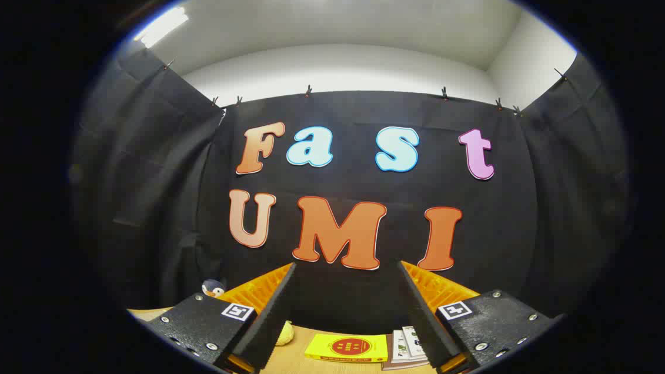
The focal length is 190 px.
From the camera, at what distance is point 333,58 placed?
136.3 centimetres

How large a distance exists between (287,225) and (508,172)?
105.7cm

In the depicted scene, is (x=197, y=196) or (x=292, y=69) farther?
(x=292, y=69)

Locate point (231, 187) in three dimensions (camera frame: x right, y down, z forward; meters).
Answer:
(-0.557, 0.006, 0.960)

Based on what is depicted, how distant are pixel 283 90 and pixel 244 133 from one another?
57.6 centimetres

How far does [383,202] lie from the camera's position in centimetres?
73.4

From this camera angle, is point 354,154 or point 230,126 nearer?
point 354,154

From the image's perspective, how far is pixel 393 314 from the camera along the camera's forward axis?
0.597 m

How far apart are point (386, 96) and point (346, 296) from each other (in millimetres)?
1094

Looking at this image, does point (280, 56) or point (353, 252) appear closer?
point (353, 252)

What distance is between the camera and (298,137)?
91.7 centimetres

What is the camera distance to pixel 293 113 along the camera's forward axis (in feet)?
3.244

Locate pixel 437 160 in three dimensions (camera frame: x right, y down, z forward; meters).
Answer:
(0.441, -0.130, 0.721)

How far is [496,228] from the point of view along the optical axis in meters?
0.577

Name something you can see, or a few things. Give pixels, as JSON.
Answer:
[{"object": "booklet", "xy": [411, 344]}, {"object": "yellow book", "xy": [347, 349]}, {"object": "worktop", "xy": [294, 369]}]

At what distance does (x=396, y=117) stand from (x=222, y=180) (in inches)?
39.84

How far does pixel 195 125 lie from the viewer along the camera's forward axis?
0.987 metres

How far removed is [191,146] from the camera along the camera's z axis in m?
0.977
